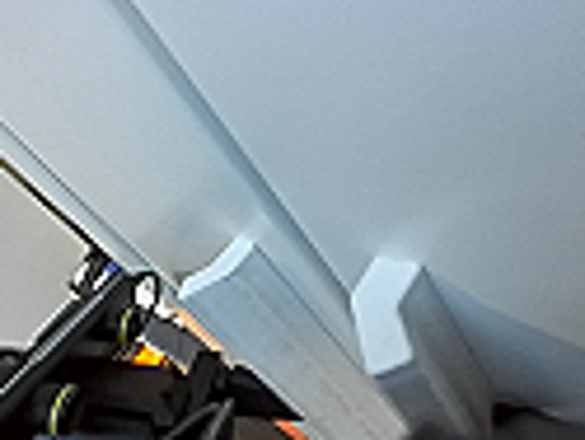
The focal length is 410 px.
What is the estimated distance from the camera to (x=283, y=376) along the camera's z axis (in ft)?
0.55

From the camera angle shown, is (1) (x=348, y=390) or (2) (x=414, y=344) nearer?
(2) (x=414, y=344)

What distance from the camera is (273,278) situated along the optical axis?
0.508ft

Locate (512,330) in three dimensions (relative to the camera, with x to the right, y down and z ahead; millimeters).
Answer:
(50, 25, 92)

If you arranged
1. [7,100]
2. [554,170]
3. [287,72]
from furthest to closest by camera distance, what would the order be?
[7,100], [287,72], [554,170]

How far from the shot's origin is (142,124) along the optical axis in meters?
0.14

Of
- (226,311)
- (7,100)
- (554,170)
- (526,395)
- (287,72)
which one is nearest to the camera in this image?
(554,170)

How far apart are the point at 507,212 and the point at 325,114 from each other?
1.55 inches

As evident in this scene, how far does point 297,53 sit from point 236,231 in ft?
0.31

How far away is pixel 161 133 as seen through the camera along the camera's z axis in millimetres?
140

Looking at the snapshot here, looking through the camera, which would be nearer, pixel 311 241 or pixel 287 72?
pixel 287 72

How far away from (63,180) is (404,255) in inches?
12.60

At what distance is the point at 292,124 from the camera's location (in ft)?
0.30

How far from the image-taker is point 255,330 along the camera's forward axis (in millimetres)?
158

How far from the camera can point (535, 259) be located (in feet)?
0.25

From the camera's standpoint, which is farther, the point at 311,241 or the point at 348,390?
the point at 348,390

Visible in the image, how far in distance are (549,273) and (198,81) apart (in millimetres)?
90

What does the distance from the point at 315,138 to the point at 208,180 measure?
0.06m

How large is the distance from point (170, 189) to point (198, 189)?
0.03 meters

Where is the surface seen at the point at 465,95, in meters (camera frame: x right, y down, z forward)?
(0.026, -0.019, 0.062)

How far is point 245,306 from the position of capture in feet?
0.50

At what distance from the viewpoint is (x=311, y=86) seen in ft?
0.26

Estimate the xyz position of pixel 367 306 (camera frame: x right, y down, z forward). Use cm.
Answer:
(1.8, 2.1, 9.7)
